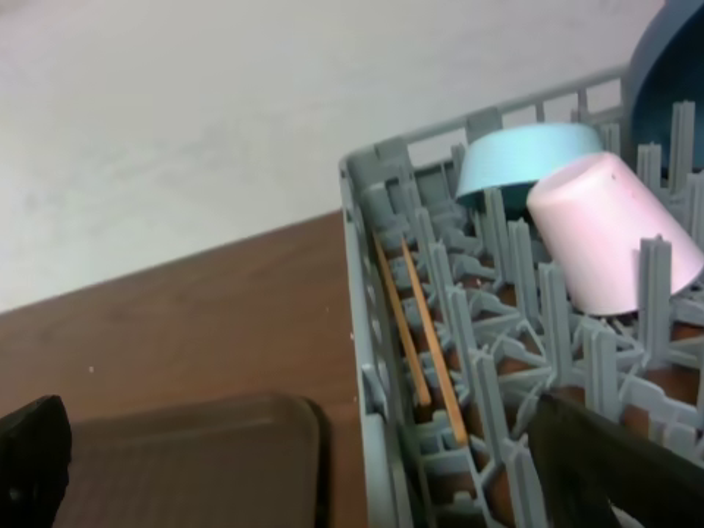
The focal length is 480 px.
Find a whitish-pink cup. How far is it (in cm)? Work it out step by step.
Position in the image: (594, 207)
Edges: (581, 160), (637, 276)
Apparent size = √((637 − 581)² + (276 − 160)²) = 129 px
Real size ≈ 7.6 cm
Distance = focal length × real size / apparent size = 480 × 7.6 / 129 = 28.3 cm
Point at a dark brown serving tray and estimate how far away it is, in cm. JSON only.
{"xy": [210, 464], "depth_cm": 34.7}
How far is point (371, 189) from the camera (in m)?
0.514
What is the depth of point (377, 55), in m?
0.536
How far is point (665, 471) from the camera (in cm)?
6.3
